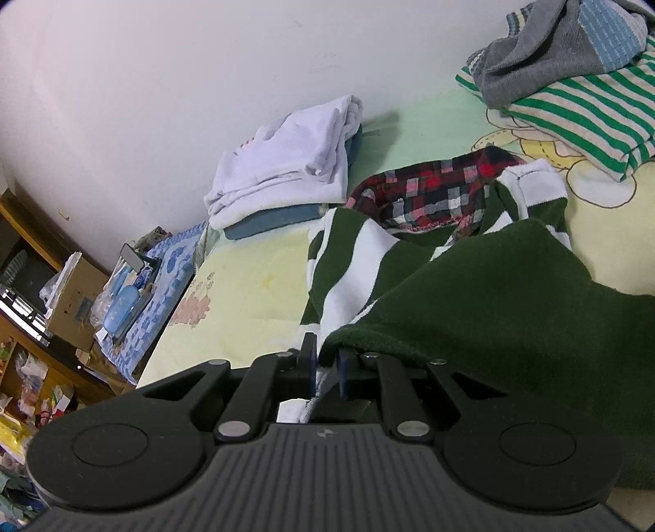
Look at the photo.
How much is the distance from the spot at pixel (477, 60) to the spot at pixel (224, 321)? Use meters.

Around 0.446m.

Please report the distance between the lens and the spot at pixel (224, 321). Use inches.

13.7in from the camera.

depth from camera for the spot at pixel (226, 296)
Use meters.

About 0.385m.

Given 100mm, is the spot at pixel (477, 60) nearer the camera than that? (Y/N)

N

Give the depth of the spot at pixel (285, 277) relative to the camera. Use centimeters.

Roughly 33.4cm.

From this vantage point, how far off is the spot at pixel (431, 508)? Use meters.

Close to 0.034m.

